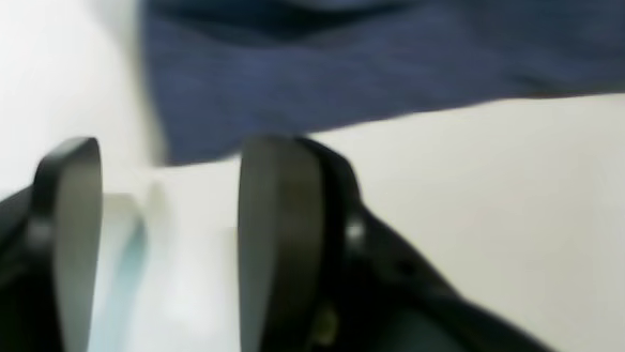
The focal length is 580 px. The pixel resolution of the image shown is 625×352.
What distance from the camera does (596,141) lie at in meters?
0.215

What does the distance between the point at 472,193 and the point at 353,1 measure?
0.074m

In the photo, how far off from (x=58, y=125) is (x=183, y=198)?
0.135ft

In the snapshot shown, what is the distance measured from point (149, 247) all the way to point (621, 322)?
16.8 cm

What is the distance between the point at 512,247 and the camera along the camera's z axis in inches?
8.19

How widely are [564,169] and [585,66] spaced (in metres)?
0.033

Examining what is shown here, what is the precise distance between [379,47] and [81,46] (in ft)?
0.284

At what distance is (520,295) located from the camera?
0.209 metres

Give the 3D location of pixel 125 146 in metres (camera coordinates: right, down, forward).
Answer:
(-0.054, -0.009, 0.161)

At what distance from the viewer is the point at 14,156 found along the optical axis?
0.496 ft

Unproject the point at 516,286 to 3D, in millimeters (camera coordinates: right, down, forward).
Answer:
(66, 37, 209)

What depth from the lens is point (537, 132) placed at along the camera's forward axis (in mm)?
207

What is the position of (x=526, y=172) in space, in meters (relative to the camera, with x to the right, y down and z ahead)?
(0.067, -0.001, 0.207)

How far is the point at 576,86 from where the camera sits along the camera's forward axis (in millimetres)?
204

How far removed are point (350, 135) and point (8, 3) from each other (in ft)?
0.345

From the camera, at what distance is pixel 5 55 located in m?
0.150

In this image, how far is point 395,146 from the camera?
0.616 feet

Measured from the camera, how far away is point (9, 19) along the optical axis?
14.9 cm
